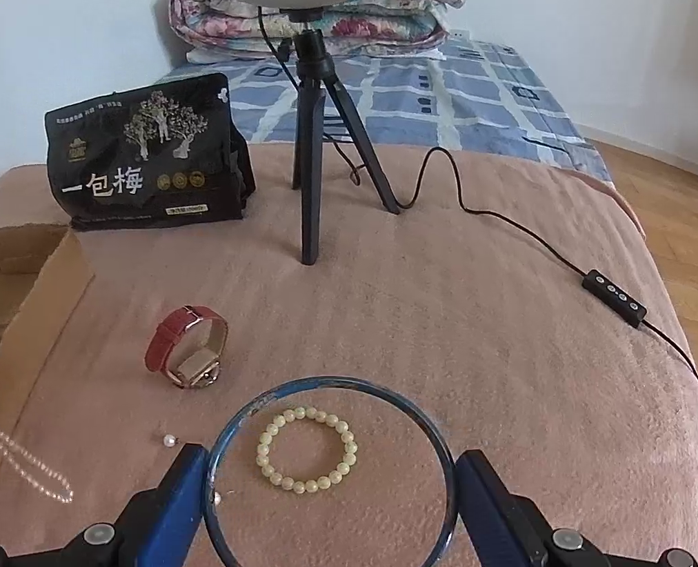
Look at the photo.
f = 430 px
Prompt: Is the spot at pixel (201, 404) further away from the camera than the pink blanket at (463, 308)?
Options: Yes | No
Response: No

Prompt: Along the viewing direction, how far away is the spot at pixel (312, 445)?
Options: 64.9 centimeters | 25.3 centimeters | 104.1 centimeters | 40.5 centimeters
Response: 25.3 centimeters

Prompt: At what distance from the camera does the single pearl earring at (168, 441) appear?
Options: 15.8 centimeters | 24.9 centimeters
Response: 24.9 centimeters

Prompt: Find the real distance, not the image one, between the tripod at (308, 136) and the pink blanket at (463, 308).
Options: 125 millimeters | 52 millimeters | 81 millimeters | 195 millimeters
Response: 195 millimeters

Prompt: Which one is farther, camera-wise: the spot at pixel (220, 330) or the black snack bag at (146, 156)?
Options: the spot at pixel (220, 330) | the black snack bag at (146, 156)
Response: the black snack bag at (146, 156)

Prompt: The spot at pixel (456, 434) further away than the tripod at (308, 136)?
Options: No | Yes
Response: No

